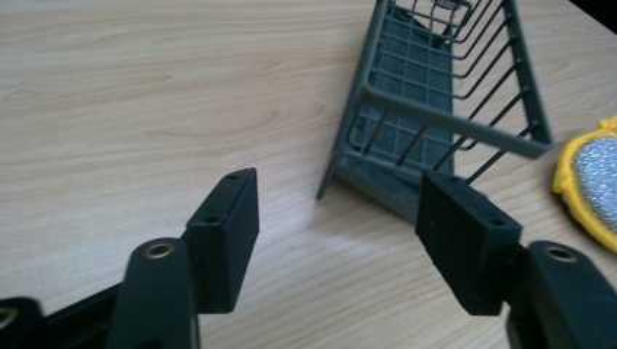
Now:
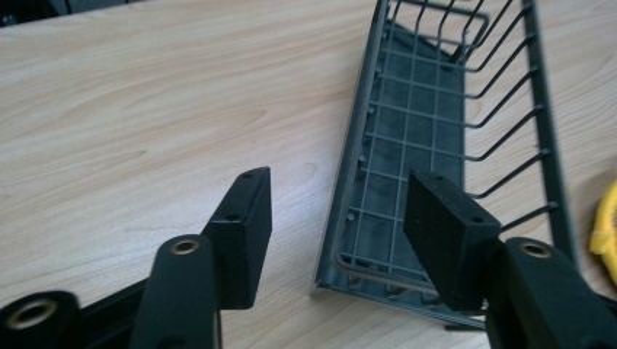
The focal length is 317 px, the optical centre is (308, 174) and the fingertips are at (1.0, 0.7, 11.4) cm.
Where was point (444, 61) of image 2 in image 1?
[434, 48]
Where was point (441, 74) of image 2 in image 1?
[432, 54]
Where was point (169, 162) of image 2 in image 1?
[192, 87]
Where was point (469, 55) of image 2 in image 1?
[455, 46]
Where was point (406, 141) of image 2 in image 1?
[402, 99]
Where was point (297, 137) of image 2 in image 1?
[307, 84]
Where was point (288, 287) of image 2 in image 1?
[296, 191]
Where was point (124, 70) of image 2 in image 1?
[155, 15]
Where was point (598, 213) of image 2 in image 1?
[559, 159]
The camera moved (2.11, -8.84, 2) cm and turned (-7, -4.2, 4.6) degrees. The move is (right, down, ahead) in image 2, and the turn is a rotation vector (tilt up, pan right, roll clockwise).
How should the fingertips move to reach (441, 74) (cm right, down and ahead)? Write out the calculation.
Match in image 1: (432, 54)
Lens distortion: small
With the camera's turn undone = (432, 54) rotated by (7, 4.2, -4.6) degrees = (455, -9)
Shift in y = -9 − 74 = -83 px
Pixels from centre = -9 − 174 = -183 px
Depth = (focal length × move down − pixels from centre × move ahead) / shift = (317 × (-8.84) − (-183) × 2) / (-83) = (-2802.28 − (-366)) / (-83) = -2436.28 / (-83) = 29.4 cm
Right of the camera = (x − centre x) × depth / focal length = (441 − 308) × 29.4 / 317 = 12.3 cm
Down from the camera = (y − centre y) × depth / focal length = (74 − 174) × 29.4 / 317 = -9.3 cm
Offset = (right, down, depth) − fingertips = (12.3, -9.3, 29.4) − (1.0, 0.7, 11.4) = (11.3, -10.0, 18.0) cm
Between the fingers? no
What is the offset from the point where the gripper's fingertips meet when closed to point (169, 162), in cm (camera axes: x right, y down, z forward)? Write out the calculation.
Match in image 1: (192, 87)
Lens distortion: small
With the camera's turn undone = (192, 87) rotated by (7, 4.2, -4.6) degrees = (205, 56)
Shift in y = 56 − 162 = -106 px
Pixels from centre = 56 − 174 = -118 px
Depth = (focal length × move down − pixels from centre × move ahead) / shift = (317 × (-8.84) − (-118) × 2) / (-106) = (-2802.28 − (-236)) / (-106) = -2566.28 / (-106) = 24.2 cm
Right of the camera = (x − centre x) × depth / focal length = (169 − 308) × 24.2 / 317 = -10.6 cm
Down from the camera = (y − centre y) × depth / focal length = (162 − 174) × 24.2 / 317 = -0.9 cm
Offset = (right, down, depth) − fingertips = (-10.6, -0.9, 24.2) − (1.0, 0.7, 11.4) = (-11.6, -1.6, 12.8) cm
Between the fingers? no
